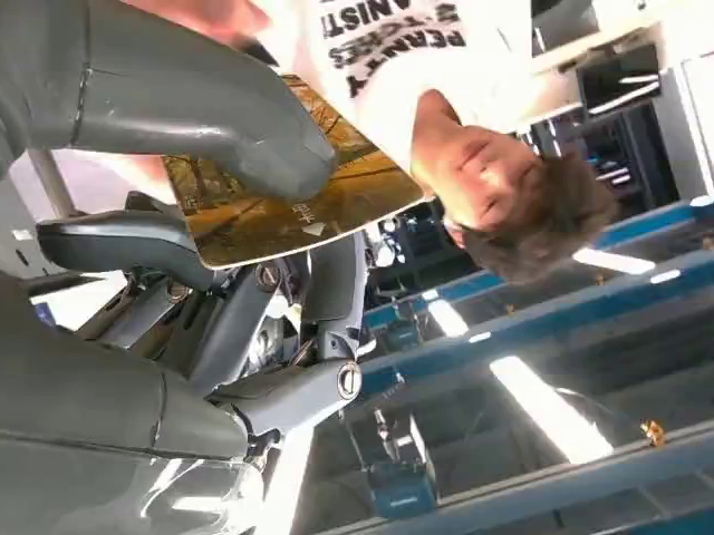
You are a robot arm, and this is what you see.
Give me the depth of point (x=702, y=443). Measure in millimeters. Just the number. 2124
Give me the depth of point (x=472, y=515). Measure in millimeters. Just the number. 2195
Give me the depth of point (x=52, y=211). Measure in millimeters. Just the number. 1677
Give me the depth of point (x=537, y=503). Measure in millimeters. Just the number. 2183
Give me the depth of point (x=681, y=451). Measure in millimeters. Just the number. 2132
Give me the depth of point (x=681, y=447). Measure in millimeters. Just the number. 2131
